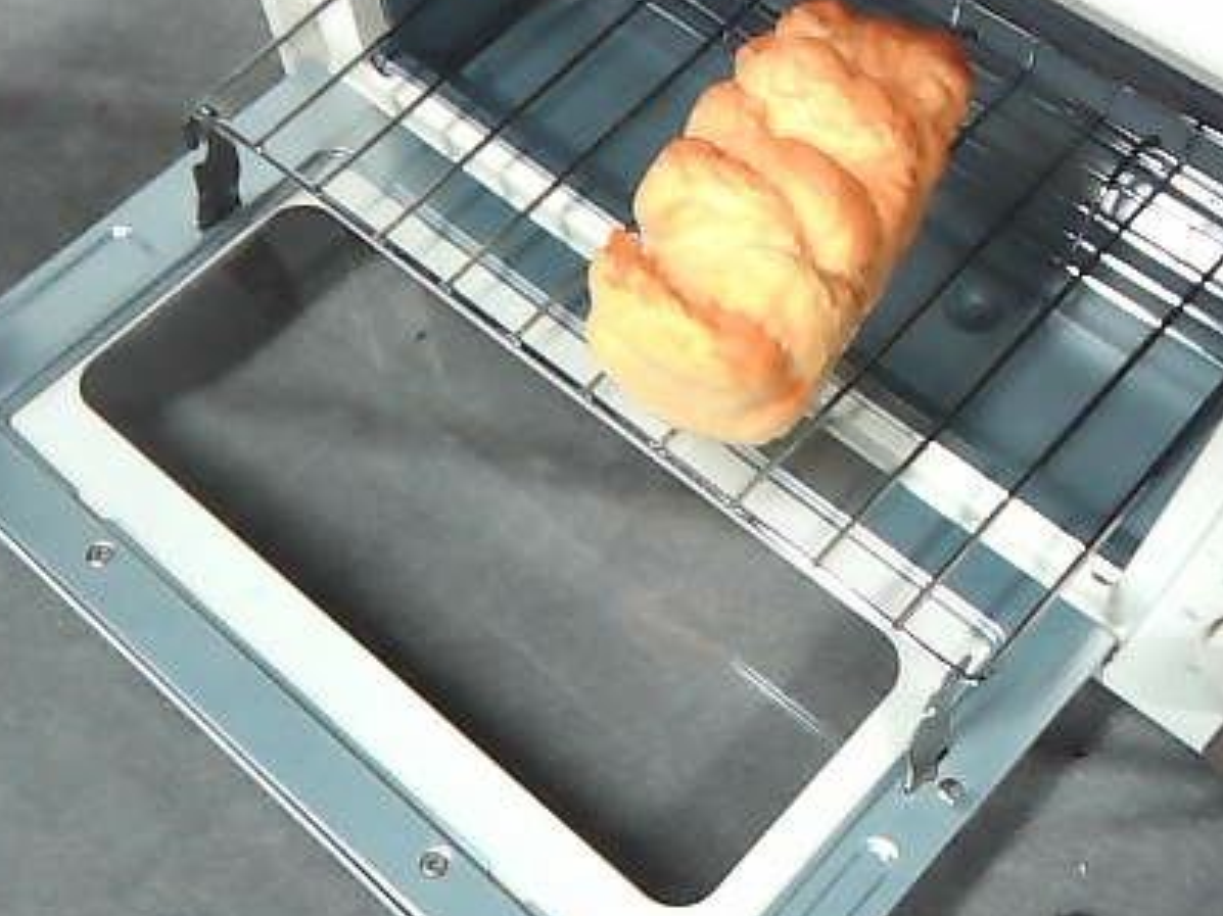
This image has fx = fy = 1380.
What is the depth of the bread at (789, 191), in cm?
29.7
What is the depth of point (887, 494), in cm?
36.3
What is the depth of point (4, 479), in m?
0.369
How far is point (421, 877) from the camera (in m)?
0.319
